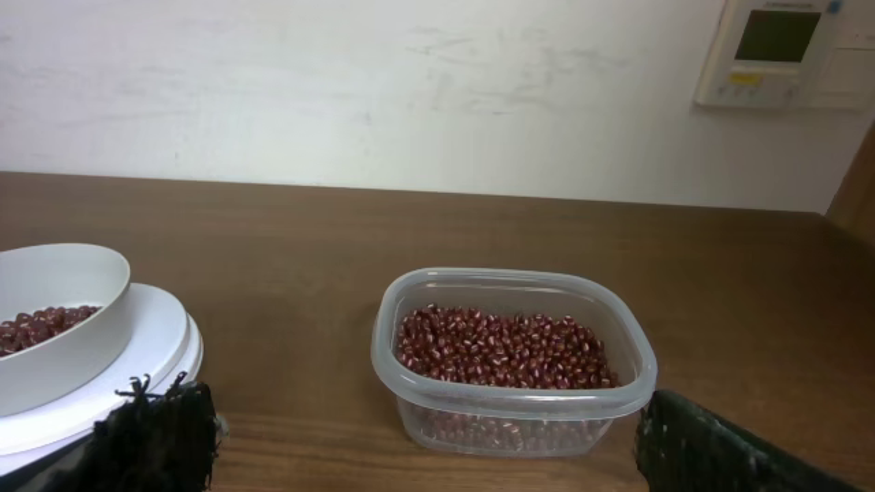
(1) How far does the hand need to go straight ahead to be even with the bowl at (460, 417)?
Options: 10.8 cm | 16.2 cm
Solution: 10.8 cm
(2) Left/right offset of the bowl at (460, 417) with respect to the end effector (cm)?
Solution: Right 1.4 cm
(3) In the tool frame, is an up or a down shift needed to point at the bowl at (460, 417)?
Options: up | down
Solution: down
